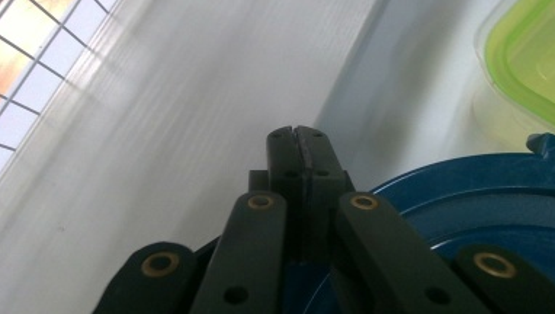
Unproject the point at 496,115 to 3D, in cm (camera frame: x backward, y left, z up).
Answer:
(-15.8, -10.9, 2.1)

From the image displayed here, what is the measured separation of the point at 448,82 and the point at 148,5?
7.20 inches

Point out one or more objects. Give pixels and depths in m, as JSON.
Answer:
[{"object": "yellow-green container", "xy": [539, 69], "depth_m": 0.112}, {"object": "blue lid", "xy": [488, 207], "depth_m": 0.099}]

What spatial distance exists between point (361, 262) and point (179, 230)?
4.41 inches

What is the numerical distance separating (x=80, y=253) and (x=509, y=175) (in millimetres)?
190

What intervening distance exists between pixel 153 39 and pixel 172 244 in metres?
0.16

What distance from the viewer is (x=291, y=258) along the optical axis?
8.9cm

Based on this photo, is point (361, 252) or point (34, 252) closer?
point (361, 252)

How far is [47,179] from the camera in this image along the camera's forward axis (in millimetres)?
176

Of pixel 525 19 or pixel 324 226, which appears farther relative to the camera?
pixel 525 19

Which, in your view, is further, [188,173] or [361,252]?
[188,173]

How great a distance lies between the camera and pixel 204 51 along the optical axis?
18.1 centimetres

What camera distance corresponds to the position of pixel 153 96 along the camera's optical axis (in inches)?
7.03

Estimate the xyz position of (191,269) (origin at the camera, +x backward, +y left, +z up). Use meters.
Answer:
(-0.060, 0.017, -0.022)

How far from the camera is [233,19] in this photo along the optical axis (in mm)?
184

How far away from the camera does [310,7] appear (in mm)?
177

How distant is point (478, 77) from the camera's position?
16.5cm

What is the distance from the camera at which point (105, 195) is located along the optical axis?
16.7cm
